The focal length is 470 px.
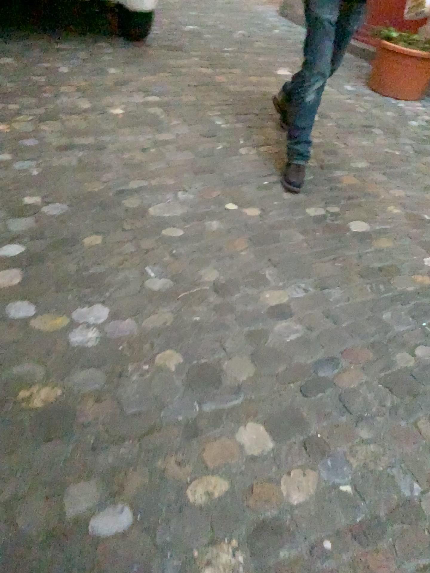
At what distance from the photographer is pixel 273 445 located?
1.25 meters

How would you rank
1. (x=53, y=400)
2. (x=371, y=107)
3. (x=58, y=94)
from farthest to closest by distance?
(x=371, y=107) → (x=58, y=94) → (x=53, y=400)

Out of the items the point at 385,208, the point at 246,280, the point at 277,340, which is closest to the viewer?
the point at 277,340

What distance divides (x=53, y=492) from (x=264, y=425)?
1.81 feet

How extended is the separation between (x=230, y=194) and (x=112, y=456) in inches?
54.4

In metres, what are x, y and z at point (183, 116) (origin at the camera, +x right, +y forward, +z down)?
(-0.18, 2.86, -0.99)

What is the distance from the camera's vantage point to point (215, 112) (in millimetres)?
2984

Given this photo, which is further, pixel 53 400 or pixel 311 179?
pixel 311 179

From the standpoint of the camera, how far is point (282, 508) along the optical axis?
112 cm

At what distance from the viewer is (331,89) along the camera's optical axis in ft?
11.9

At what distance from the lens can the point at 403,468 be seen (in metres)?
1.25

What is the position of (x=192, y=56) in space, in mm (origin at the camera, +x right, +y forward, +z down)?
(-176, 3869, -1830)

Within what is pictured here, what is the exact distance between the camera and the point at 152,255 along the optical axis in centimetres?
178

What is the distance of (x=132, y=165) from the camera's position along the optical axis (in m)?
2.30

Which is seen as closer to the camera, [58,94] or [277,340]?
[277,340]

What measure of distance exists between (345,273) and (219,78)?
2.25 m

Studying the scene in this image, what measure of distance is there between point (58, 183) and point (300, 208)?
3.60 feet

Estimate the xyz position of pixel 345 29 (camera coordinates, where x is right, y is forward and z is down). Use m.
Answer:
(0.61, 2.22, -1.17)

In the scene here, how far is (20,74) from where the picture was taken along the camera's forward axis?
10.0ft

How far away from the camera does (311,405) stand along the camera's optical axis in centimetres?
136

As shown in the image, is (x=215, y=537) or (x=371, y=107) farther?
(x=371, y=107)

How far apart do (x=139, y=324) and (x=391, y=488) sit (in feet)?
2.78

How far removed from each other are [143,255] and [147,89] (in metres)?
1.80
